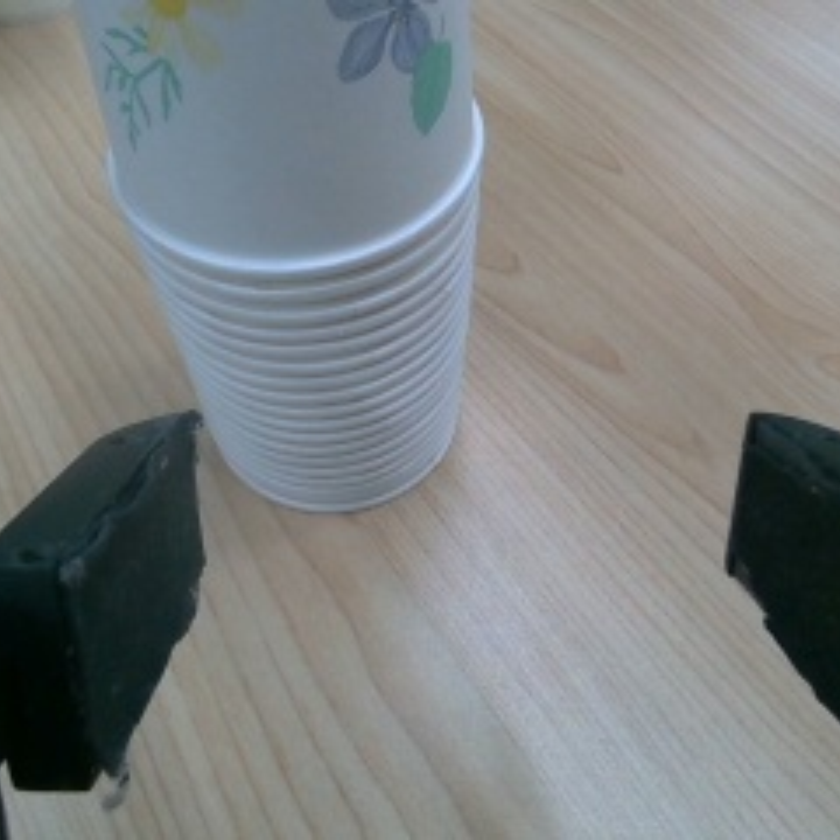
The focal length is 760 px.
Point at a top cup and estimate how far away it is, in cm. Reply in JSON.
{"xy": [288, 106], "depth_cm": 10.8}
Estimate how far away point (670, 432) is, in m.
0.222
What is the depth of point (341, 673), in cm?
18.6
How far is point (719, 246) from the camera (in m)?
0.262
